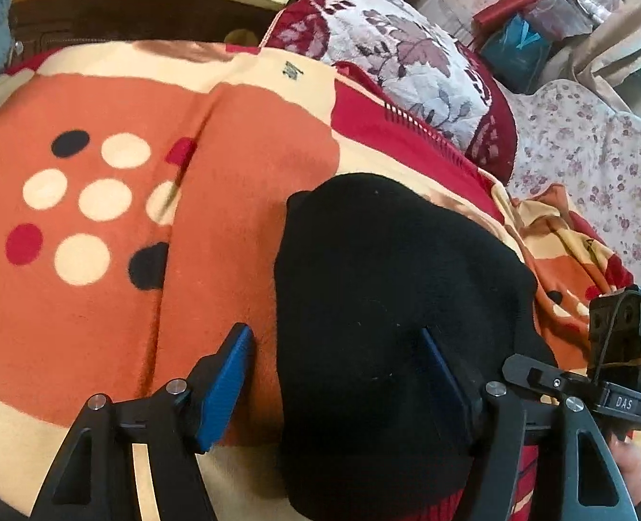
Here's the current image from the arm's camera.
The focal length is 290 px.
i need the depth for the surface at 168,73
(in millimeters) 204 mm
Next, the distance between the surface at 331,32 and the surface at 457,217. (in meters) 0.370 m
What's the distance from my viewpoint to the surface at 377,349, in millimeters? 110 mm
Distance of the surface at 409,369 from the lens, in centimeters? 11.0 cm
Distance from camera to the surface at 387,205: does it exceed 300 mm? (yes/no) No
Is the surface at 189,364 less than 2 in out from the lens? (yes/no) No
